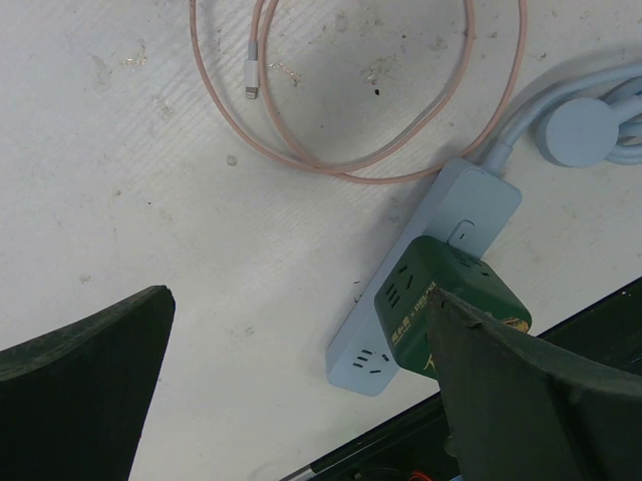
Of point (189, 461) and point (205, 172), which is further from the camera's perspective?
point (189, 461)

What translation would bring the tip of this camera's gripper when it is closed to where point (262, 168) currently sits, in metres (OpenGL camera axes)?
(-0.028, 0.063, -0.119)

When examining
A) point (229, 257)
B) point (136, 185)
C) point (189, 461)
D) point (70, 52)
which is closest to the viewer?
point (70, 52)

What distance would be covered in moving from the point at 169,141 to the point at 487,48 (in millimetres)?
191

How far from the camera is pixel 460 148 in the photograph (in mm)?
266

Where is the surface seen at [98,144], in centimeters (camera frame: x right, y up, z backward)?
(-13.5, 5.8, -26.0)

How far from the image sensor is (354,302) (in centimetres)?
31.0

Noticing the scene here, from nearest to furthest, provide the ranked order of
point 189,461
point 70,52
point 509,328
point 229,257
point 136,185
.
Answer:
point 509,328 → point 70,52 → point 136,185 → point 229,257 → point 189,461

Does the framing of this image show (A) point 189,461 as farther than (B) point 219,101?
Yes

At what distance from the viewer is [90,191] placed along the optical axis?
0.272m

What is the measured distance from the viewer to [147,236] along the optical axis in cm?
28.6

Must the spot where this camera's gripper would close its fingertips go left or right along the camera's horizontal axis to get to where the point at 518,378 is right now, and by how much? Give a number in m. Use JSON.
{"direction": "right", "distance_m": 0.045}

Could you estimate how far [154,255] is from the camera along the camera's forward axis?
0.954ft

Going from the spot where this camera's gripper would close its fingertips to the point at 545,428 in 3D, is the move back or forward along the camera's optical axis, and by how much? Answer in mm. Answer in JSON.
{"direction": "back", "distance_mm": 78}

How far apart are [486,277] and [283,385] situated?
0.185 m

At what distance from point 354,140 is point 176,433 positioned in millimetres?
282

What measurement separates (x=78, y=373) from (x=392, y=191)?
21.8 cm

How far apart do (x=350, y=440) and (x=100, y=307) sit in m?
0.229

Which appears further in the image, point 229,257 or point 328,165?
point 229,257

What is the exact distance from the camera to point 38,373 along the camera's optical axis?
0.076 metres

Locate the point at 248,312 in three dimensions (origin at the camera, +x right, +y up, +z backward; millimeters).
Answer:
(-52, -52, -311)

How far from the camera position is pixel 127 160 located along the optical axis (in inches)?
10.40

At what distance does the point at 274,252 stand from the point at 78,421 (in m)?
0.205

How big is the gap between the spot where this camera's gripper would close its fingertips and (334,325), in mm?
175

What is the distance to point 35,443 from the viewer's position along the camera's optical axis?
7.6 centimetres

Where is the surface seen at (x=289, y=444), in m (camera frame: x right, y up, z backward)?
(-0.027, -0.175, -0.368)

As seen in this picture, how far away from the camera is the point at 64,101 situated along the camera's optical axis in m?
0.249
